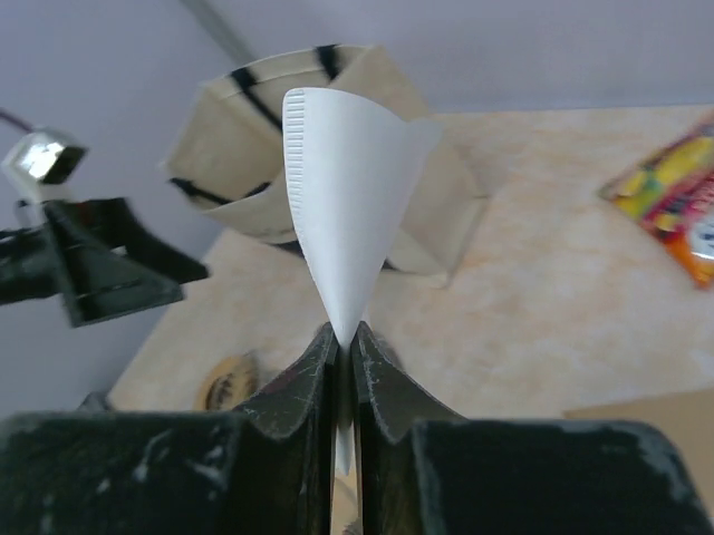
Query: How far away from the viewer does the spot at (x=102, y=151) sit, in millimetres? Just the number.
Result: 775
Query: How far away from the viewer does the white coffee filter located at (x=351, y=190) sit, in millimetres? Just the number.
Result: 143
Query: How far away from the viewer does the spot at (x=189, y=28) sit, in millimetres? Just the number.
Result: 825
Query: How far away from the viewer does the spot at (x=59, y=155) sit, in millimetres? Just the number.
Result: 356
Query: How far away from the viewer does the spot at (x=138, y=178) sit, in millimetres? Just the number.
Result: 827
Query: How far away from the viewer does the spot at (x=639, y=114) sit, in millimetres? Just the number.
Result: 510
